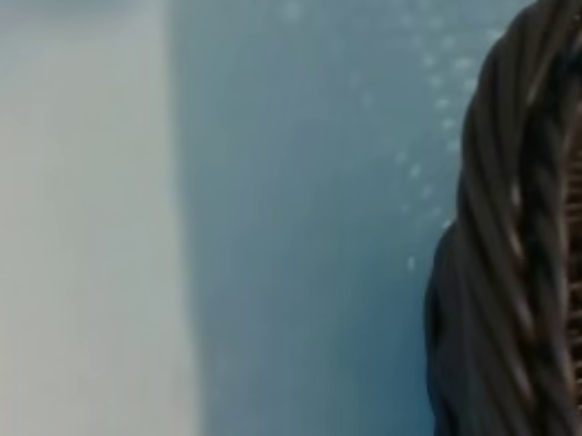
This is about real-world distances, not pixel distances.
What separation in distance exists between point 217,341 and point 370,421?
35mm

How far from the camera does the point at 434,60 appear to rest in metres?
0.24

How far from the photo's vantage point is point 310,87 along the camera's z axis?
0.23 m

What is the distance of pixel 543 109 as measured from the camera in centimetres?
16.1

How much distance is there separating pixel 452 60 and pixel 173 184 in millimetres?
64

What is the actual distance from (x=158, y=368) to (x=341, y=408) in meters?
0.04

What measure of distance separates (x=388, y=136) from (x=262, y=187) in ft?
0.09

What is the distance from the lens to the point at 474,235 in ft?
0.54

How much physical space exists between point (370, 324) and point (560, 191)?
7.8cm

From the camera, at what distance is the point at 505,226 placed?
16.0 cm

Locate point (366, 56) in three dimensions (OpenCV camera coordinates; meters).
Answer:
(0.015, -0.033, 0.233)

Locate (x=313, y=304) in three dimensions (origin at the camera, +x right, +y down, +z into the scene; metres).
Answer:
(0.005, 0.017, 0.230)

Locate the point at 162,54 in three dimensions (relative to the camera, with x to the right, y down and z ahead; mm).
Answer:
(-25, -32, 224)

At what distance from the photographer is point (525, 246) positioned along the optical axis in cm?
15.9

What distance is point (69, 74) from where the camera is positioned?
22.0cm

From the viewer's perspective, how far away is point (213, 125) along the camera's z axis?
22.6 cm

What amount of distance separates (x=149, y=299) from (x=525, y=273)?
8.7 centimetres

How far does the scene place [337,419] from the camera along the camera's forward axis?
23.0 cm
